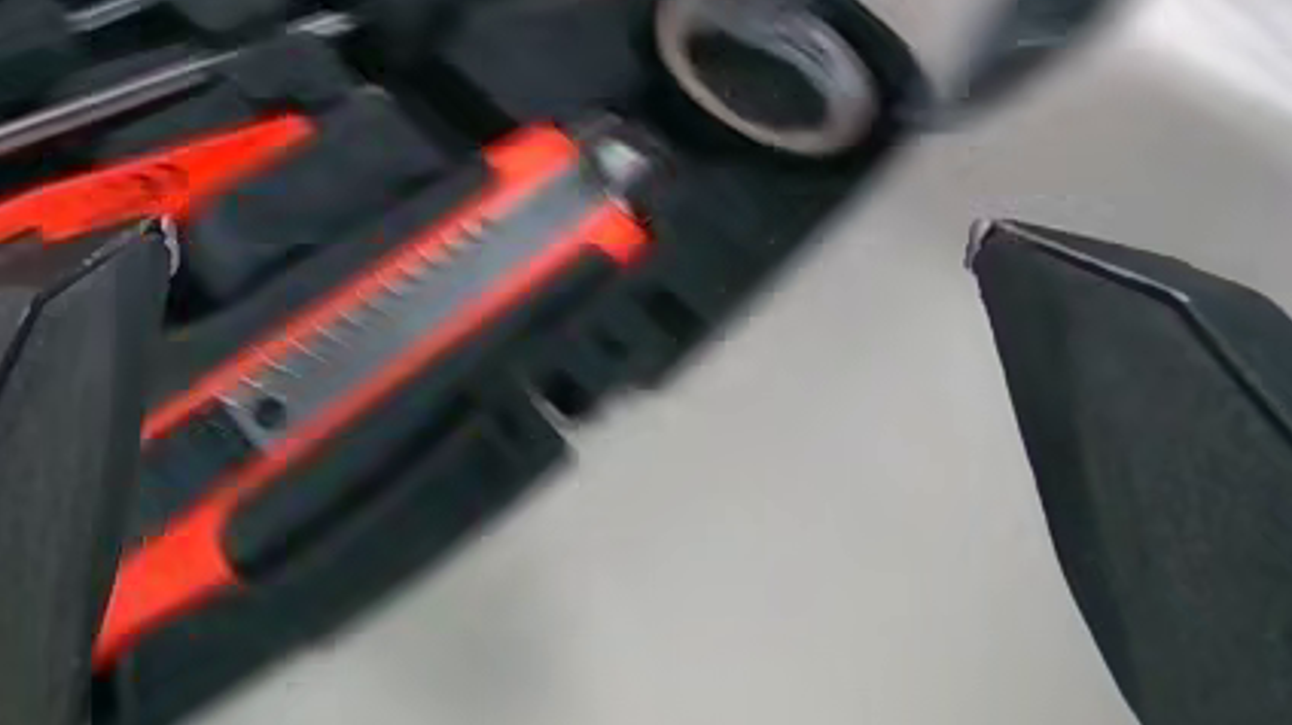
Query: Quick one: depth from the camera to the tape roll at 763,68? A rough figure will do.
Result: 24cm.
